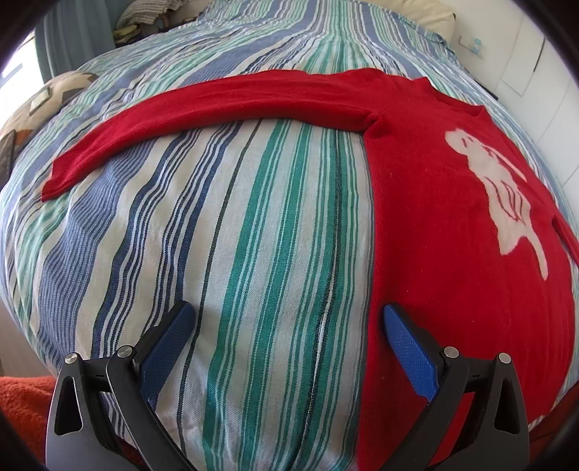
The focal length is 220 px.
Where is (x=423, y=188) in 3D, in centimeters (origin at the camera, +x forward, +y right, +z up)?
(13.1, 9.5, 3.7)

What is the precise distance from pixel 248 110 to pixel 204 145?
0.146 feet

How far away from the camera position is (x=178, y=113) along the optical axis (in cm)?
14.3

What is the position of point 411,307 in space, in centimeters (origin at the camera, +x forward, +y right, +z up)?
(9.6, 6.2, -3.3)

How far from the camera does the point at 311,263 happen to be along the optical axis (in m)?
0.105

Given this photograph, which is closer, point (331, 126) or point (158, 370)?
point (158, 370)

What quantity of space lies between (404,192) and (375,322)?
0.084m

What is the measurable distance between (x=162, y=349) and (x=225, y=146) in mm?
127

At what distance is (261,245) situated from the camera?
0.354ft

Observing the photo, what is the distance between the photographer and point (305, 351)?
87mm

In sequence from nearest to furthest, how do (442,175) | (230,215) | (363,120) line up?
(230,215) < (442,175) < (363,120)

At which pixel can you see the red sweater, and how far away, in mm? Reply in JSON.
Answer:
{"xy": [452, 225], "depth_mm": 118}

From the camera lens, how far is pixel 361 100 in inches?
7.16

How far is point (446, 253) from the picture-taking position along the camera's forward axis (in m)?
0.108

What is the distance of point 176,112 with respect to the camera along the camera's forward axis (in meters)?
0.145

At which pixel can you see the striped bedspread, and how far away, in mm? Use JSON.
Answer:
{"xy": [253, 236], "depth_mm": 110}

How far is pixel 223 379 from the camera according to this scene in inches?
3.17

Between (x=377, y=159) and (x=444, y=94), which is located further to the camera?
(x=444, y=94)

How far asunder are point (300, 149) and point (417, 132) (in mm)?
126
